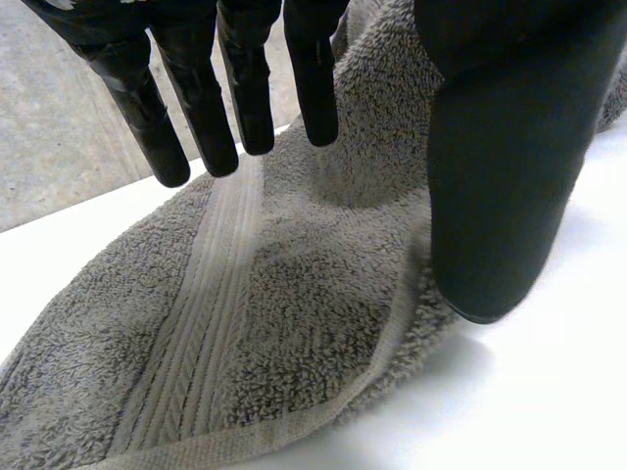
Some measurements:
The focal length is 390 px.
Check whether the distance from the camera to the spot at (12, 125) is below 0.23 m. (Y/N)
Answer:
N.
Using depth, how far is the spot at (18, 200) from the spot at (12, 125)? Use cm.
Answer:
10.1 cm.
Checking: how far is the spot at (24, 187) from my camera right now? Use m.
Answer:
0.536 m.
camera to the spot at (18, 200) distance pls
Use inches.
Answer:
21.0 in.
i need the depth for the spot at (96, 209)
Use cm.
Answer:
53.6 cm.
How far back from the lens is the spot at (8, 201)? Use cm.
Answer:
52.7 cm.
